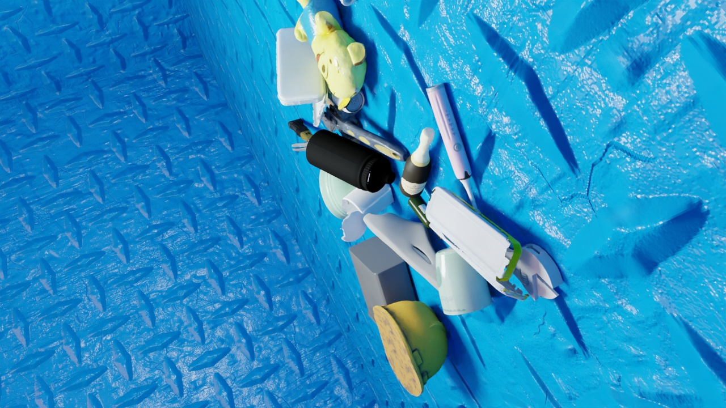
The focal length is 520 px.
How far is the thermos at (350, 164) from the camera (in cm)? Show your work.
Edges: (309, 140), (392, 182)
Real size parallel to the image plane: about 20.0 cm
Size in pixels = sqrt((392 - 309)^2 + (182 - 140)^2) = 93 px
Depth = focal length * real size / size in pixels = 520 * 20.0 / 93 = 111.8 cm
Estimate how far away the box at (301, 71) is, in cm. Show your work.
Edges: (281, 28), (318, 125)
Real size parallel to the image plane: about 22.0 cm
Size in pixels = sqrt((318 - 281)^2 + (125 - 28)^2) = 104 px
Depth = focal length * real size / size in pixels = 520 * 22.0 / 104 = 110.0 cm
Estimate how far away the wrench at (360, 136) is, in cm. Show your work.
Edges: (324, 113), (404, 161)
Real size parallel to the image plane: about 18.8 cm
Size in pixels = sqrt((404 - 324)^2 + (161 - 113)^2) = 93 px
Depth = focal length * real size / size in pixels = 520 * 18.8 / 93 = 105.1 cm
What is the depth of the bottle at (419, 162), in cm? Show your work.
Edges: (431, 128), (408, 197)
Real size parallel to the image plane: about 12.3 cm
Size in pixels = sqrt((431 - 408)^2 + (197 - 128)^2) = 73 px
Depth = focal length * real size / size in pixels = 520 * 12.3 / 73 = 87.6 cm
